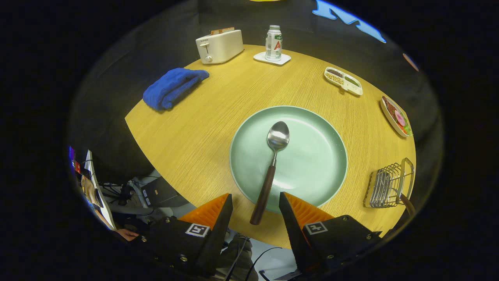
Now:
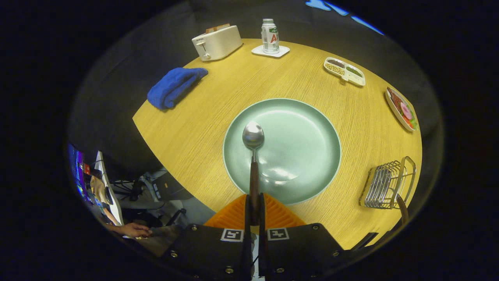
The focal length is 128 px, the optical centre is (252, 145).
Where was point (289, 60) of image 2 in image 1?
[291, 68]
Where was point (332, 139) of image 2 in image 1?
[338, 145]
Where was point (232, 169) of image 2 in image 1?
[239, 176]
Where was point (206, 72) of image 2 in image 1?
[207, 75]
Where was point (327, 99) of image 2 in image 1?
[329, 107]
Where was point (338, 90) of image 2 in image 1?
[339, 99]
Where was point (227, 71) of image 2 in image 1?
[229, 75]
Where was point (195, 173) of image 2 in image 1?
[195, 180]
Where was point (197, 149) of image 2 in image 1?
[198, 154]
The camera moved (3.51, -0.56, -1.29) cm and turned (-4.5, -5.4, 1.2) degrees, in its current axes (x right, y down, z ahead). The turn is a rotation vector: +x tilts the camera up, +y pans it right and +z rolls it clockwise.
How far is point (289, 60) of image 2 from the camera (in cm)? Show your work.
In image 1: (291, 68)
Lens distortion: too large to triangulate
Depth ≈ 34.2 cm
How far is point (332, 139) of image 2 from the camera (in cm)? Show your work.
In image 1: (338, 145)
Lens distortion: too large to triangulate
Depth ≈ 19.8 cm
